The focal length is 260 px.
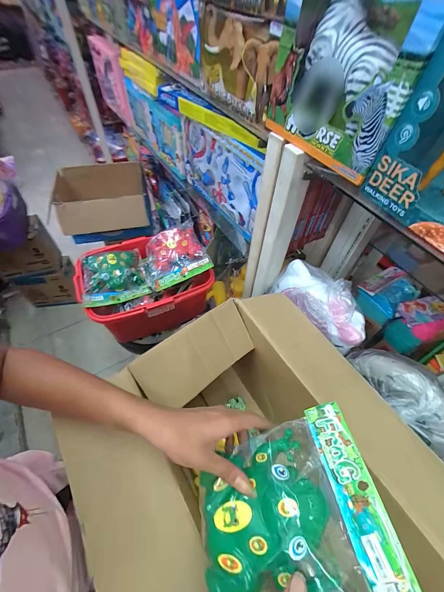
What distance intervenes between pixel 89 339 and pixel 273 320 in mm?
1484

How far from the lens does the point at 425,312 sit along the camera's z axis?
88.8 cm

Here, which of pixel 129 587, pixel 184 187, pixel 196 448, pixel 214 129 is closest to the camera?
pixel 196 448

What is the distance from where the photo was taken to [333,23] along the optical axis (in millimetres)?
359

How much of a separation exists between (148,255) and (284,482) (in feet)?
2.553

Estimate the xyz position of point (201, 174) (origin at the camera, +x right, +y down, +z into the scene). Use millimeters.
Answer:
(-72, -426, 913)

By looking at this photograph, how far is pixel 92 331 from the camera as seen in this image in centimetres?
169.7

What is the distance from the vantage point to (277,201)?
559 millimetres

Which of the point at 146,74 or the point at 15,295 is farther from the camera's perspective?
the point at 15,295

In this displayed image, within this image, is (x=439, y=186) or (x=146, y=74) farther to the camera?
(x=146, y=74)

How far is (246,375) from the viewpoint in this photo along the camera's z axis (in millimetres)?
669

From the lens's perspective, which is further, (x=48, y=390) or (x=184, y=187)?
(x=184, y=187)

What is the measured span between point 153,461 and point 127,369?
161mm

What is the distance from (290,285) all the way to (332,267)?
28.2cm

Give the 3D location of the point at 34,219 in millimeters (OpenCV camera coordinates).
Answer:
(-921, -376, 1281)

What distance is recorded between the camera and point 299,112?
445 millimetres

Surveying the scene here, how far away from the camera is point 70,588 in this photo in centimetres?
30.4

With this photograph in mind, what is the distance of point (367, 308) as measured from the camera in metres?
0.997

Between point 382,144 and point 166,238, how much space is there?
642 mm

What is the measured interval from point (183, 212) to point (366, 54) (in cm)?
90.7

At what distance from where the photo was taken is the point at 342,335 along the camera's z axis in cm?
58.6

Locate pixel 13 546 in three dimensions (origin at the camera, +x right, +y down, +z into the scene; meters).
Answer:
(-0.195, 0.234, 0.244)

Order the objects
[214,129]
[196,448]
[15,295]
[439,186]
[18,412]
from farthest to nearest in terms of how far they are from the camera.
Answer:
[15,295]
[18,412]
[214,129]
[439,186]
[196,448]
